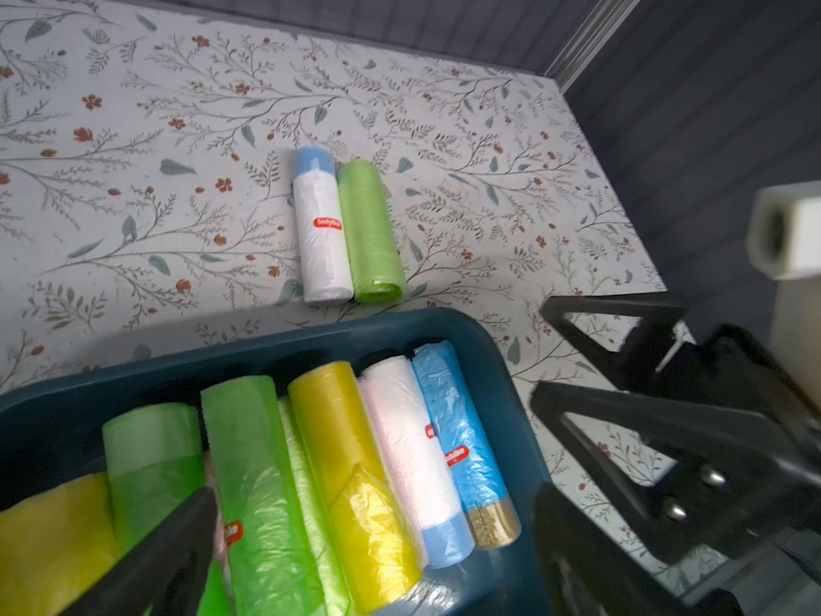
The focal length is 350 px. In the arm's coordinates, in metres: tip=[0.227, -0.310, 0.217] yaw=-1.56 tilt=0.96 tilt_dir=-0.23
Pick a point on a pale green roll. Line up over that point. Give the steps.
Pale green roll: at (316, 524)
Spot straight below the gripper: (301, 493)
Error right in the image: about 0.010 m
Error up in the image: about -0.015 m
Image right, in the arm's axes = (cos(yaw), sin(yaw)) = (cos(-1.56), sin(-1.56)) = (0.011, -1.000)
Image up, in the arm's axes = (-sin(yaw), cos(yaw)) = (1.000, 0.011)
Move = error right * image right + error up * image up = 0.010 * (0.011, -1.000) + (-0.015) * (1.000, 0.011) = (-0.015, -0.010) m
Goal = tip + move = (0.227, -0.310) + (-0.015, -0.010) = (0.212, -0.320) m
Length of the move = sqrt((-0.015)^2 + (-0.010)^2) = 0.018 m
Lined up before the move (within 0.02 m)? 0.018 < 0.02, so yes
